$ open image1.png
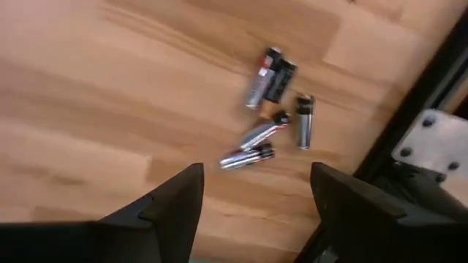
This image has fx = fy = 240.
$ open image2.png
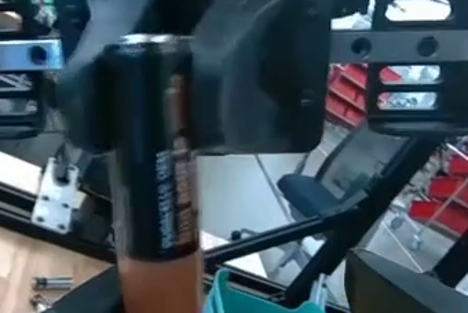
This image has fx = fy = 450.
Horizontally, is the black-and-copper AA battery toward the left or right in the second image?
left
